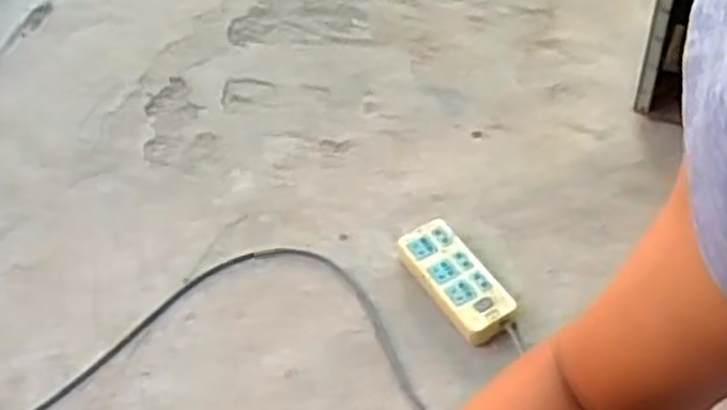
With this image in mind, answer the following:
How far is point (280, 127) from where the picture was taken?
1357 mm

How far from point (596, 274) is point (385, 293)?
29.3 centimetres

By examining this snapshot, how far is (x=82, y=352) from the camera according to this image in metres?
1.122

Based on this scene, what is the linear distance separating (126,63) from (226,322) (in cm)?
57.2

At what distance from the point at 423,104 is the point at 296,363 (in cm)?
50.4

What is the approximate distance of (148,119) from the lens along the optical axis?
55.12 inches

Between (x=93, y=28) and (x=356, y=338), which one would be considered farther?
(x=93, y=28)

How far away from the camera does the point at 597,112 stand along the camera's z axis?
1326mm

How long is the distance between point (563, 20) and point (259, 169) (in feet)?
1.970

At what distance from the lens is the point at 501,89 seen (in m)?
1.378

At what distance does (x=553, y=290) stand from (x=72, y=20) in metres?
0.965

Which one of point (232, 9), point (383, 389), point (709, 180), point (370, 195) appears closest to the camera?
point (709, 180)

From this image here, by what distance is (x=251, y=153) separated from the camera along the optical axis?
132.7 cm

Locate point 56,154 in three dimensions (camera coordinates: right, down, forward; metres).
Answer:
(-0.473, -0.075, 1.368)

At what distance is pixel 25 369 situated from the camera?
111.8cm

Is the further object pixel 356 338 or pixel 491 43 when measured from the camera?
pixel 491 43

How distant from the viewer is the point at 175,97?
1423mm

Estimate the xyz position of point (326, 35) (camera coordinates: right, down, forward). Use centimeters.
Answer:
(-6.1, -29.7, 152.4)

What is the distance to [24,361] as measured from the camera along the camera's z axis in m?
1.127

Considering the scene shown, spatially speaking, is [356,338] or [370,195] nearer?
[356,338]

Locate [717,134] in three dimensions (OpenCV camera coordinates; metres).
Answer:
(0.118, -0.024, 0.269)

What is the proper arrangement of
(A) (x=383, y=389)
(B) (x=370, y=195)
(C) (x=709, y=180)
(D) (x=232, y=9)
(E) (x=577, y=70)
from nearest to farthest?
1. (C) (x=709, y=180)
2. (A) (x=383, y=389)
3. (B) (x=370, y=195)
4. (E) (x=577, y=70)
5. (D) (x=232, y=9)

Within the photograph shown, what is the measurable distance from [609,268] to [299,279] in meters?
0.433
